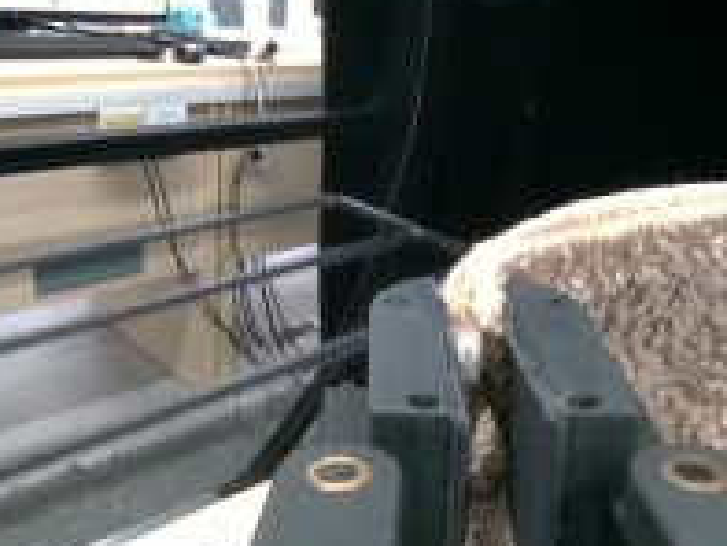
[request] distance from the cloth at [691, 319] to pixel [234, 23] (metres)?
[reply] 2.061 metres.
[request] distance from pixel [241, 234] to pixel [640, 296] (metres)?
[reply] 1.596 metres.
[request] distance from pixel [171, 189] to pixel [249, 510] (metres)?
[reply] 1.082 metres.
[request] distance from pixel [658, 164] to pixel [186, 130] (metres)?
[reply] 0.719 metres.
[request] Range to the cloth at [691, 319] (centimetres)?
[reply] 13.9 centimetres.
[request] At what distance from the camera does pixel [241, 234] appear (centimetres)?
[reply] 169.5 centimetres.
